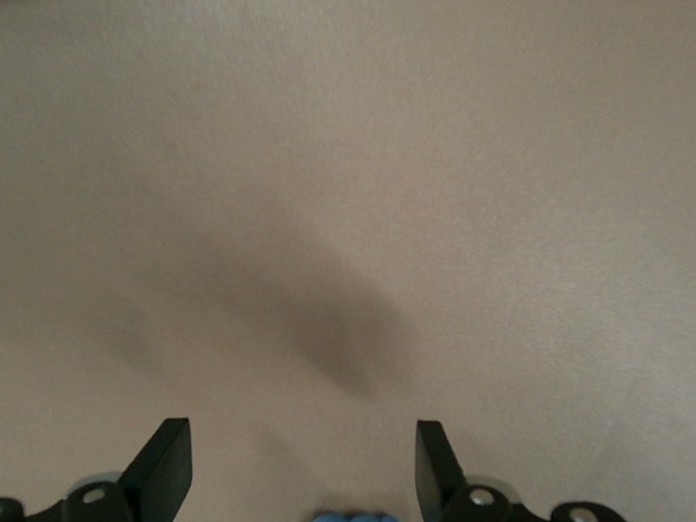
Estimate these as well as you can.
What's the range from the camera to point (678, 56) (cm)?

17.0cm

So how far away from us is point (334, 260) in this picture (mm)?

185mm

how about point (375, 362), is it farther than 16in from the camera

No

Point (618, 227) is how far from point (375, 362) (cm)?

9.7cm

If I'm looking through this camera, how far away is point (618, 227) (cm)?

17.9cm

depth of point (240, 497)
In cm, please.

20.1cm

